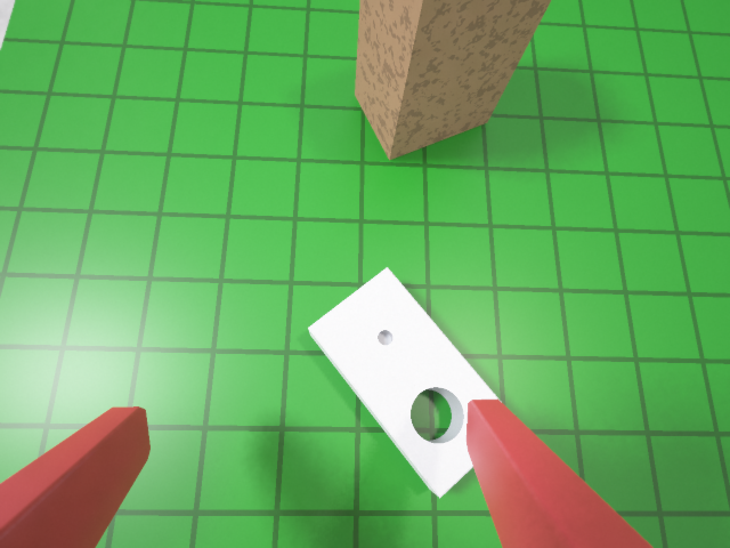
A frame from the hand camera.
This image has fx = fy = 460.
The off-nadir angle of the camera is 17°.
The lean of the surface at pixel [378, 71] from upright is 0°.
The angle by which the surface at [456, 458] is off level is 0°.
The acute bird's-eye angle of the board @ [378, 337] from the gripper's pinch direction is 52°.
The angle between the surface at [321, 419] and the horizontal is 0°.
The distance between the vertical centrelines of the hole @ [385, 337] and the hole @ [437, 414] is 1 in.
